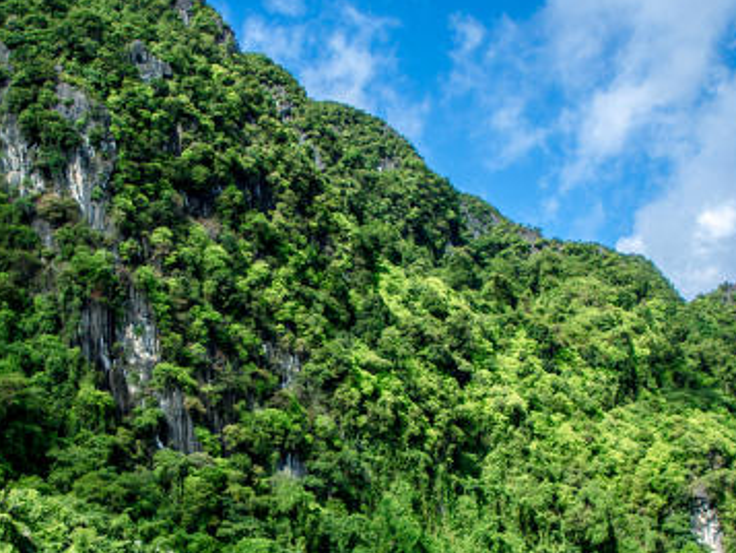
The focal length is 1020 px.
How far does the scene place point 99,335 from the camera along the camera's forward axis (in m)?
74.8

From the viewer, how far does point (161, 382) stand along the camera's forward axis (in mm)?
75562

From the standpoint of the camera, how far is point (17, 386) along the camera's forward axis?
6575cm

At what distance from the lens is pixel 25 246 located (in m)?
77.0

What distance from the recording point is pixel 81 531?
6016 cm

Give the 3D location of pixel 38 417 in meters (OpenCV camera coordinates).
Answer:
(-22.65, 9.64, 67.60)

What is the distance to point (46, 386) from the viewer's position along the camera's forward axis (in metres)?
69.7

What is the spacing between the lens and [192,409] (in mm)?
76825

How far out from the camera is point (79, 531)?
6024 cm

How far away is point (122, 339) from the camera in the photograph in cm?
7611
